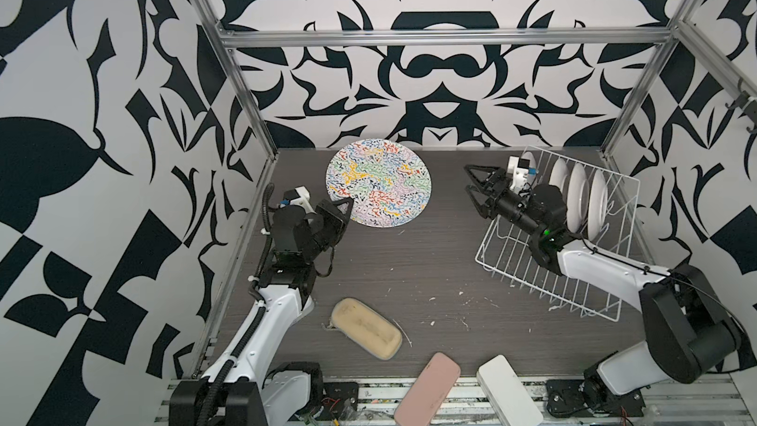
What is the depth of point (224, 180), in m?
1.007
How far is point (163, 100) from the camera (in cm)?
77.3
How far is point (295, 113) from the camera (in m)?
1.178
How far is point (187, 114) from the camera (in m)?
0.859
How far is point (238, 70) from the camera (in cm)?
103.6
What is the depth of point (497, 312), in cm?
88.5
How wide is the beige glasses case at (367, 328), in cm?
8.2
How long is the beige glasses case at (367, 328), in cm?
18.7
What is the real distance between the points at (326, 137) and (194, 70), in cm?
45.0
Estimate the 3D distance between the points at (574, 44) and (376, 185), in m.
0.685
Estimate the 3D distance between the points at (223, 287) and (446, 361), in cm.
63.8
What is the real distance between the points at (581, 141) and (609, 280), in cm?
82.0
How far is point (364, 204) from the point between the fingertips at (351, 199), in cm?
3.3
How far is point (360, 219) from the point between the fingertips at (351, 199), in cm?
5.6
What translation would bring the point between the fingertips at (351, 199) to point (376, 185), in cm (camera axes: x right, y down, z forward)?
5.2, -3.3, 3.8
